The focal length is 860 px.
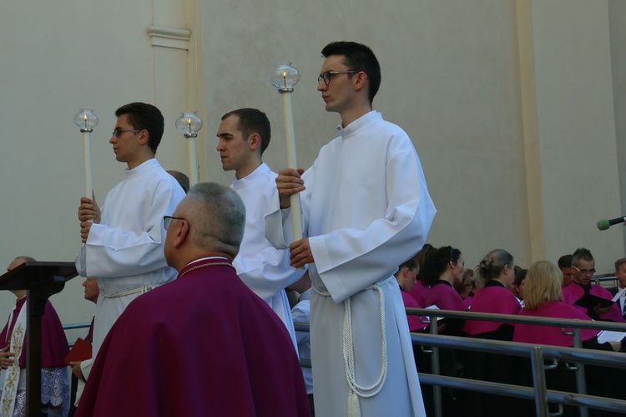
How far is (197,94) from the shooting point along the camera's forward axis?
9898 millimetres

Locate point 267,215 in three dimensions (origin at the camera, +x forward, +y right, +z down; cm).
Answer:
(379, -20, 3)

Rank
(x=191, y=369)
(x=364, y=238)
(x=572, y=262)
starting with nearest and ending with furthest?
(x=191, y=369) < (x=364, y=238) < (x=572, y=262)

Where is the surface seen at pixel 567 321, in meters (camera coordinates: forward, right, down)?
(4.46, 1.32, 0.59)

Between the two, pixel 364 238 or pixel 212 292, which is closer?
pixel 212 292

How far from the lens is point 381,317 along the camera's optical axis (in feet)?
11.5

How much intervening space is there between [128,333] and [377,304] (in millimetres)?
1409

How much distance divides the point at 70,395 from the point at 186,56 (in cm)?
440

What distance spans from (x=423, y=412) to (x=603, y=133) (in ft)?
36.2

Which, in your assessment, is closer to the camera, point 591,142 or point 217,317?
point 217,317

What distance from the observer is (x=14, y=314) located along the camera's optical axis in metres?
6.92

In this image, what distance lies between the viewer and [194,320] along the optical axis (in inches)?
95.4

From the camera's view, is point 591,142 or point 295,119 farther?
point 591,142

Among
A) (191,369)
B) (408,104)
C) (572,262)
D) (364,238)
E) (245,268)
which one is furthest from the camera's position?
(408,104)

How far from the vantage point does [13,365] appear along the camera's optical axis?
655 cm

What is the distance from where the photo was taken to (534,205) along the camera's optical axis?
13.1 metres

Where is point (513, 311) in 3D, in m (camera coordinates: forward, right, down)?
(6.56, 1.53, 0.78)

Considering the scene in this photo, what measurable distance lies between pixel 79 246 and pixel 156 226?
476 centimetres

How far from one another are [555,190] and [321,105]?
14.0ft

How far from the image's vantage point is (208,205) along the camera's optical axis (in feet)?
8.69

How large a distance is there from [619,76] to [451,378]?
11047 mm

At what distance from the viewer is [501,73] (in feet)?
42.9

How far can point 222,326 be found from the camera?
8.08ft
